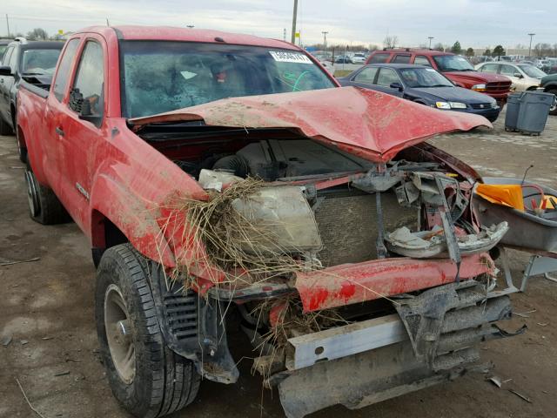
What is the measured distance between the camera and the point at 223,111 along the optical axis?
2.74 metres

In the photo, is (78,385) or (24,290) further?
(24,290)

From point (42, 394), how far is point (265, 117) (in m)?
1.98

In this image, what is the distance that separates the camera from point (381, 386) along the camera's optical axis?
8.14ft

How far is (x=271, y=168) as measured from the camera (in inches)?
126

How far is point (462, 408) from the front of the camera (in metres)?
2.96

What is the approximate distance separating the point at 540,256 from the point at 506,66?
18.1m

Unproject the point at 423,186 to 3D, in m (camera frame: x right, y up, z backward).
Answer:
(0.76, 0.12, -2.70)

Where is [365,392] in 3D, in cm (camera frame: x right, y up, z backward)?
(41, -86, -244)

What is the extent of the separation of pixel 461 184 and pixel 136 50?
2.39m

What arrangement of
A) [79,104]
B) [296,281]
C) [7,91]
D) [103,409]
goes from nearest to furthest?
[296,281] → [103,409] → [79,104] → [7,91]

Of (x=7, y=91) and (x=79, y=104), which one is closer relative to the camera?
(x=79, y=104)

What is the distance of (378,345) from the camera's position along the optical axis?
2309 millimetres

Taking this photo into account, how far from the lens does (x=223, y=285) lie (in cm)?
220

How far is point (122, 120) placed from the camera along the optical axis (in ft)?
10.3

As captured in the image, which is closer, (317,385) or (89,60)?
(317,385)

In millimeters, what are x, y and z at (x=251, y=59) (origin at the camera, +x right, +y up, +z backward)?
(-210, 1181, -4094)

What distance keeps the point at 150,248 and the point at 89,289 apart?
7.11ft

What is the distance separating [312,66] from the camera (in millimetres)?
4488

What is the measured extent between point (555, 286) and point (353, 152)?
9.99ft

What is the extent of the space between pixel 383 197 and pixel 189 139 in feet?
4.41

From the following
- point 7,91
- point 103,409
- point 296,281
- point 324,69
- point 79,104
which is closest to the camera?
point 296,281

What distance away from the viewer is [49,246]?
5.04 m
